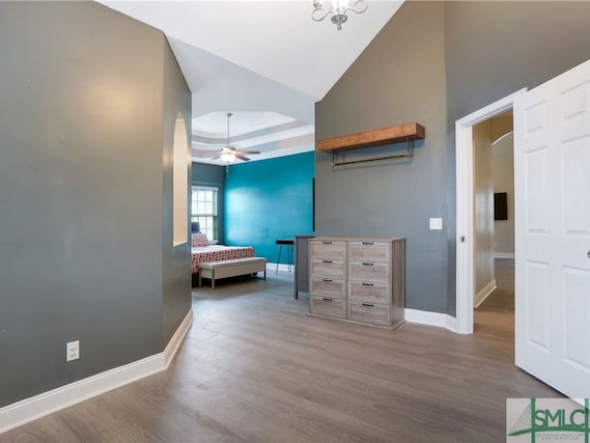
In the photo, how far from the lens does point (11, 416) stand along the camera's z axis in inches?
68.2

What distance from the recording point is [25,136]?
179 centimetres

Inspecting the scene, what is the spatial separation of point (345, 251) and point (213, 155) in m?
5.08

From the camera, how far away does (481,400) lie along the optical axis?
6.67 ft

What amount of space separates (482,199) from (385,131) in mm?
2340

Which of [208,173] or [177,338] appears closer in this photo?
[177,338]

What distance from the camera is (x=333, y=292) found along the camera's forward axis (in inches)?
147

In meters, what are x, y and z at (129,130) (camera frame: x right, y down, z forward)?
(-1.16, -0.64, 2.26)

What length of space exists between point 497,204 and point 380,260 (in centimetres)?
833

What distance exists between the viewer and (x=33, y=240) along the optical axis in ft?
5.98

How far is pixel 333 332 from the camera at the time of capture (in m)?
3.28

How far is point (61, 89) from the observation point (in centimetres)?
193

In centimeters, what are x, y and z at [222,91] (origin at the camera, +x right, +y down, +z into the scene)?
(-84, -149, 377)

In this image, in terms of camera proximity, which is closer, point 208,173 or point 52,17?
point 52,17

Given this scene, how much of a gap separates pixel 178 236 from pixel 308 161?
4.50 meters

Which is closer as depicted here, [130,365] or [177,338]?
[130,365]

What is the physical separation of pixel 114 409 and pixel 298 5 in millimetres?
3498

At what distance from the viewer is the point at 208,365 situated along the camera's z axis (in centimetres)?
249

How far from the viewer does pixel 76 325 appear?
200cm

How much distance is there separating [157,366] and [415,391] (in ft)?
5.89

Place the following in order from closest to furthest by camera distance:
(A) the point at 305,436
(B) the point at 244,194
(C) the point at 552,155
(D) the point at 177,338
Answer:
(A) the point at 305,436, (C) the point at 552,155, (D) the point at 177,338, (B) the point at 244,194

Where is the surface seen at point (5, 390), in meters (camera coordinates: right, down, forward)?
(-1.57, 0.92, 1.73)

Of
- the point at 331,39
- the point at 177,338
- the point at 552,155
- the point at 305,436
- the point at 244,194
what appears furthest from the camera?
the point at 244,194
